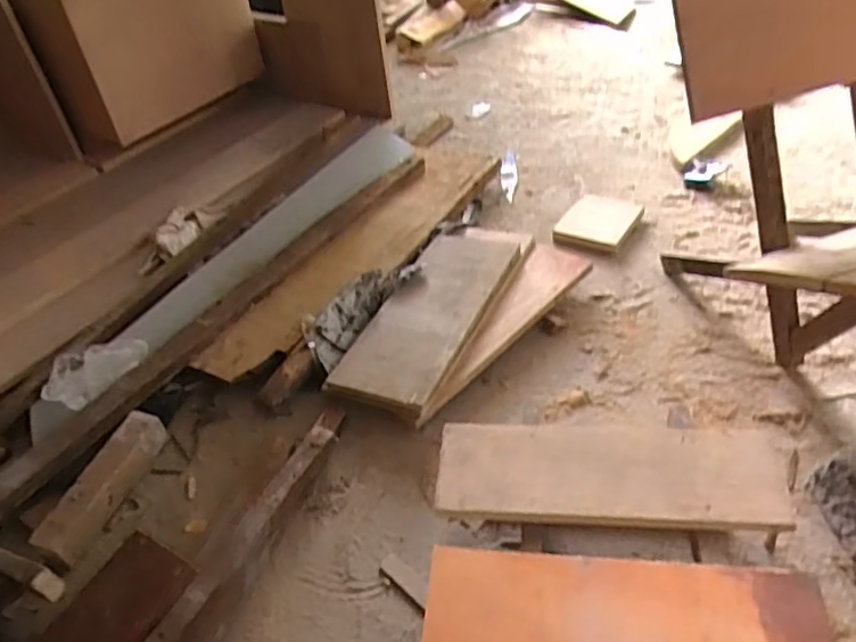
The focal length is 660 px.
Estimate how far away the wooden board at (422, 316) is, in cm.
95.8
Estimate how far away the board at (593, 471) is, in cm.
71.8
